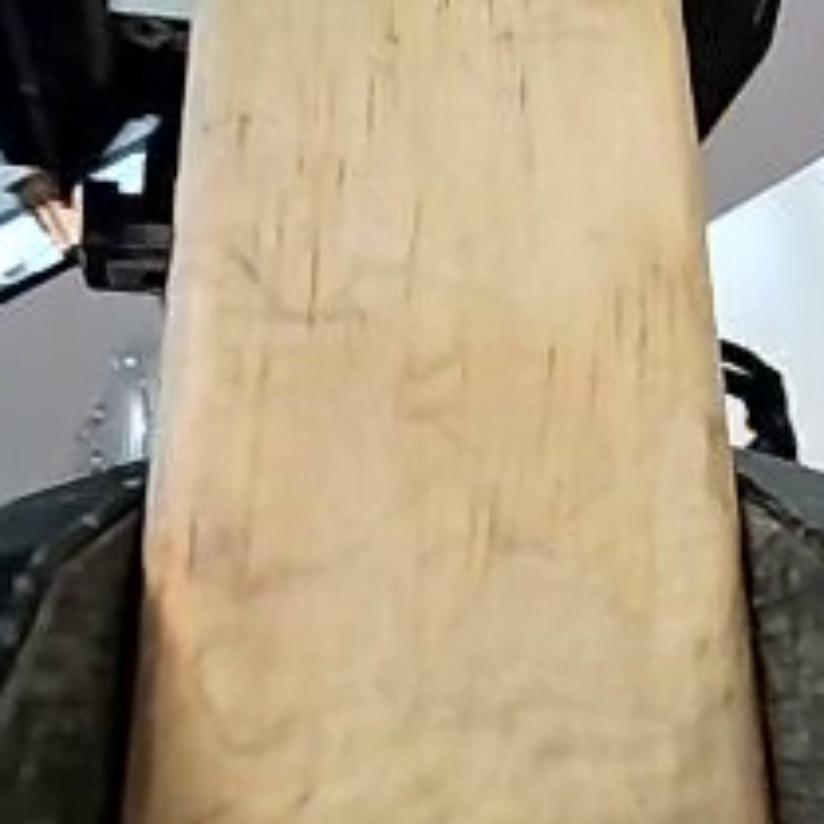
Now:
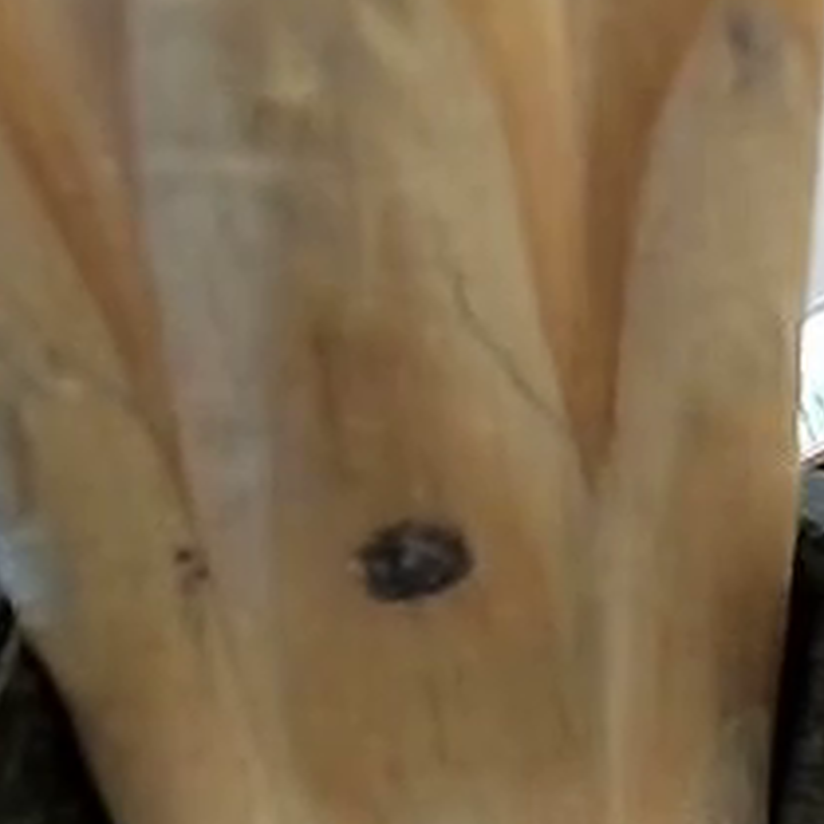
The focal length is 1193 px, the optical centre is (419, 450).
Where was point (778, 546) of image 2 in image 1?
on the gripper
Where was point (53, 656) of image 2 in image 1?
on the gripper
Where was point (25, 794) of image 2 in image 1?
on the gripper
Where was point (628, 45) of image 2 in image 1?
out of view
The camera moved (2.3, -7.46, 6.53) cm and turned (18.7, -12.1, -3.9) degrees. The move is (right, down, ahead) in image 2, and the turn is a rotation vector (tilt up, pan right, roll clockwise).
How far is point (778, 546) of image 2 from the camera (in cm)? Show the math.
Same point in image 1: it moves with the camera, so can't triangulate
Depth ≈ 6.8 cm
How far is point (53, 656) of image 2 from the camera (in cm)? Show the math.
Same point in image 1: it moves with the camera, so can't triangulate
Depth ≈ 6.6 cm
